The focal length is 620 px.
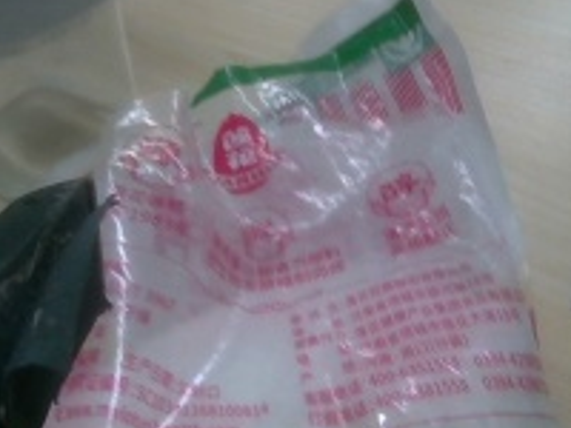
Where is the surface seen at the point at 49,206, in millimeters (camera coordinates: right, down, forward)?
(-32, -1, 84)

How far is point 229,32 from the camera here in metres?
0.332

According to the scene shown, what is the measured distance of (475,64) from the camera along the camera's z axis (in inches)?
12.24

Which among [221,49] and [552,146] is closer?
[552,146]

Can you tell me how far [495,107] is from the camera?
0.285 m

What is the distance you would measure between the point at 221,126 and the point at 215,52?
132 mm

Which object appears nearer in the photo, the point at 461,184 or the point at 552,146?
the point at 461,184

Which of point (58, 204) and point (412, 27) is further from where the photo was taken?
point (412, 27)

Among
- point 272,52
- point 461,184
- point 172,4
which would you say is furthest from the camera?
point 172,4

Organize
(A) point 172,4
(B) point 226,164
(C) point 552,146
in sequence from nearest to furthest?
(B) point 226,164 → (C) point 552,146 → (A) point 172,4

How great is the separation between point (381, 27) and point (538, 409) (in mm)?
135

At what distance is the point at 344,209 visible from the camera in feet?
0.597

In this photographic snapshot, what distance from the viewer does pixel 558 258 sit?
0.731 feet

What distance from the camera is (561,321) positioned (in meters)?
0.204

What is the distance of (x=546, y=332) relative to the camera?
20.1 centimetres

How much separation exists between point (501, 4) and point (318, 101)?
8.22 inches

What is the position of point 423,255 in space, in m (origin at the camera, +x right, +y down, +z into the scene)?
(0.036, 0.011, 0.163)

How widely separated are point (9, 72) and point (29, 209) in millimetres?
136

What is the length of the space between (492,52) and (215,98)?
179 millimetres

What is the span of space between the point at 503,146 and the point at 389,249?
0.405ft

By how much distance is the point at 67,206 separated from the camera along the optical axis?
0.086m

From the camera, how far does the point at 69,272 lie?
0.082 meters

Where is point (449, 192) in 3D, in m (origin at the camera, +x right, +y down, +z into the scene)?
(0.045, -0.006, 0.172)
